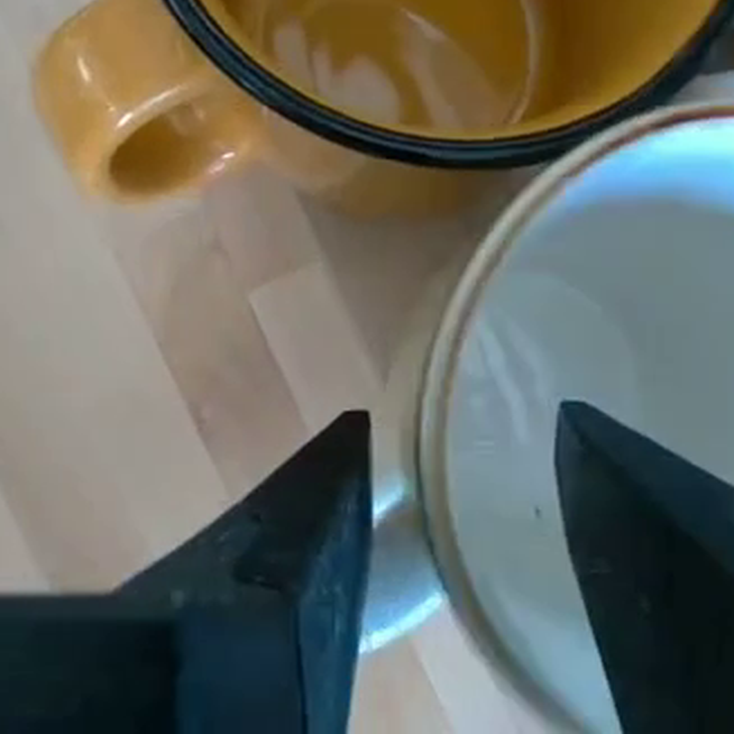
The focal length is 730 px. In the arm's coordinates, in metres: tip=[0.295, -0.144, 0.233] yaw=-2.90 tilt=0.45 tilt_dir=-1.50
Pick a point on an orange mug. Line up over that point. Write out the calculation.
Orange mug: pixel (398, 59)
Where the gripper would land: (457, 453)
Gap right in the picture: about -0.001 m
Gap up in the picture: about 0.100 m
Picture right, in the arm's axes = (cos(yaw), sin(yaw)) = (cos(-2.90), sin(-2.90)) = (-0.971, -0.239)
Picture up, in the arm's axes = (-sin(yaw), cos(yaw)) = (0.239, -0.971)
Move = gap right * picture right + gap up * picture up = -0.001 * (-0.971, -0.239) + 0.100 * (0.239, -0.971) = (0.025, -0.097) m
Goal = tip + move = (0.295, -0.144) + (0.025, -0.097) = (0.320, -0.241) m
Length of the move = sqrt(0.025^2 + (-0.097)^2) = 0.100 m
Lined up already (within 0.02 m)? 0.100 >= 0.02, so no
